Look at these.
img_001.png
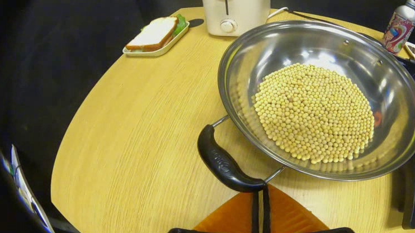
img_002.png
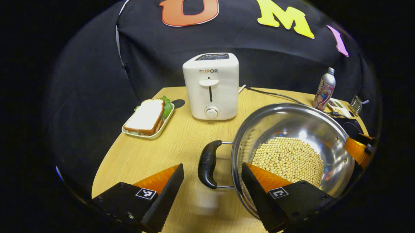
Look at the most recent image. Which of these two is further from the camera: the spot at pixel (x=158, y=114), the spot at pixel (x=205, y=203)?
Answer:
the spot at pixel (x=158, y=114)
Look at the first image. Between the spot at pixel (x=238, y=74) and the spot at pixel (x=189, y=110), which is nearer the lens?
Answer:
the spot at pixel (x=238, y=74)
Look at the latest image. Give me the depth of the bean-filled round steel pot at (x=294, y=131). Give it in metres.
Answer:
about 0.203 meters
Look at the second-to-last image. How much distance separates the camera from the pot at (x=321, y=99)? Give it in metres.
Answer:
about 0.202 meters
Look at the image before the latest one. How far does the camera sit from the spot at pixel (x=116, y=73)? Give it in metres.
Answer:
about 0.361 meters
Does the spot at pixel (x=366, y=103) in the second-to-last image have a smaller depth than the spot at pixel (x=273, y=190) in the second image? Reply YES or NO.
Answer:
NO
